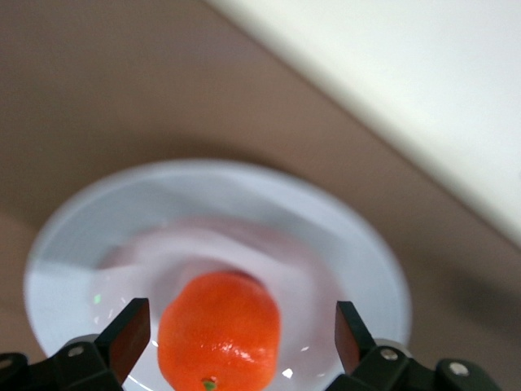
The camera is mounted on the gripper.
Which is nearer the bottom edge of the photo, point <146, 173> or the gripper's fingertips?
The gripper's fingertips
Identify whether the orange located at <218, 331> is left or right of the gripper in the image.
Left
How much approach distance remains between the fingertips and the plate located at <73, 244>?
Approx. 2.5 centimeters
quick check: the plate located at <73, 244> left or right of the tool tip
Left
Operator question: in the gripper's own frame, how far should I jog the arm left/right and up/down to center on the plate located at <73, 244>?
10.2 centimeters to the left; 3.3 centimeters up
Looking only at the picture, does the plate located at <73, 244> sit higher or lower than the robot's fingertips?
Higher
